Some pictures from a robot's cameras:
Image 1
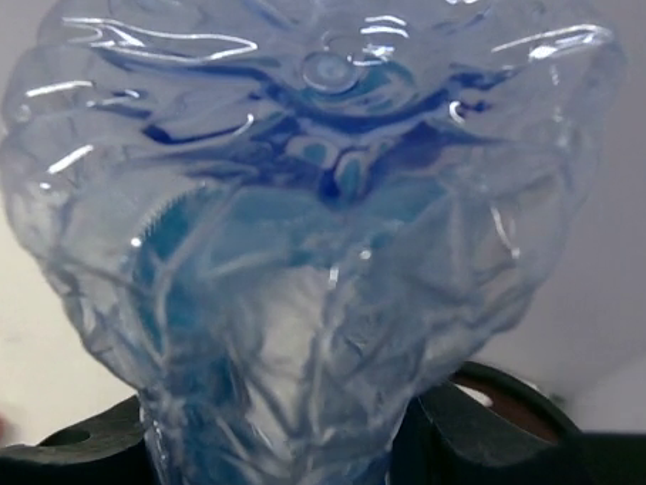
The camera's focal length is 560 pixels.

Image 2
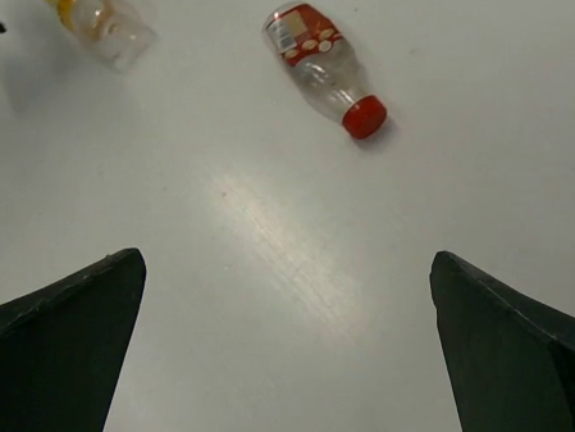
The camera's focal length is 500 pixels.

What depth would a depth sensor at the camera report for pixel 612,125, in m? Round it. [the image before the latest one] 0.37
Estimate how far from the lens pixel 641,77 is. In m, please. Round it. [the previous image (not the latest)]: 0.34
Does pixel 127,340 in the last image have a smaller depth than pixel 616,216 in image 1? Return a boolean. True
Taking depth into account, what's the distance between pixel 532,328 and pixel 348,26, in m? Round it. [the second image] 0.47
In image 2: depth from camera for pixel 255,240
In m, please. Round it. 0.46
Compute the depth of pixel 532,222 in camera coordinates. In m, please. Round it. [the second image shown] 0.40
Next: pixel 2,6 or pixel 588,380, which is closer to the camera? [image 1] pixel 2,6
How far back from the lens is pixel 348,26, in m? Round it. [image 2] 0.51
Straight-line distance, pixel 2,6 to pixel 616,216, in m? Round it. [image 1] 0.49
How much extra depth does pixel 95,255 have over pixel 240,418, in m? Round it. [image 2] 0.08
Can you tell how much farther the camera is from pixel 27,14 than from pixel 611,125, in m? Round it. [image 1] 0.07
